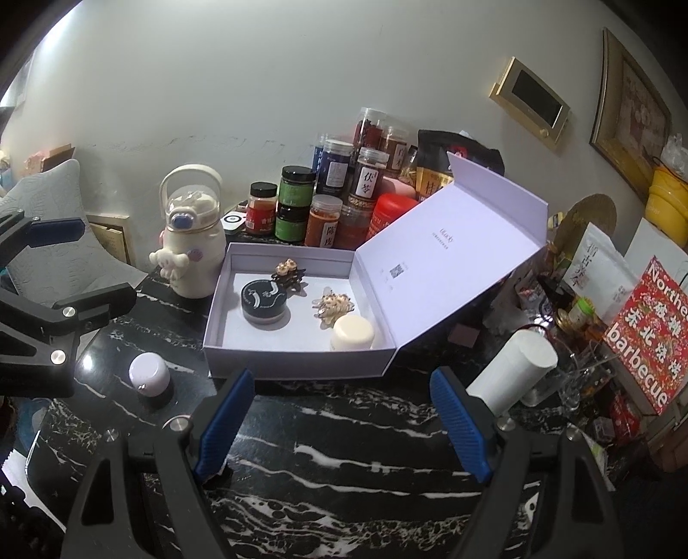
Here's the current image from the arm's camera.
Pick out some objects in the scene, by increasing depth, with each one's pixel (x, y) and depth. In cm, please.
- small white round container: [149, 374], 22.3 cm
- white paper roll: [525, 358], 23.6 cm
- cream round container: [350, 332], 32.4 cm
- lavender gift box: [431, 262], 34.2 cm
- cream round container: [263, 301], 35.5 cm
- red lid jar: [389, 207], 45.6 cm
- clear plastic spice jar: [336, 155], 46.9 cm
- clear plastic spice jar: [368, 174], 47.4 cm
- clear plastic spice jar: [324, 217], 48.7 cm
- green jar: [297, 185], 48.9 cm
- clear plastic spice jar: [368, 132], 49.0 cm
- clear plastic spice jar: [394, 142], 49.8 cm
- clear plastic spice jar: [262, 202], 51.5 cm
- clear plastic spice jar: [353, 225], 52.2 cm
- green jar: [291, 222], 53.4 cm

